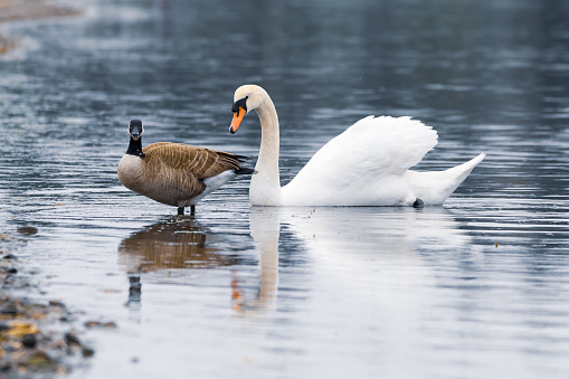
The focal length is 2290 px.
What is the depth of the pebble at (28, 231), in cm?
2330.5
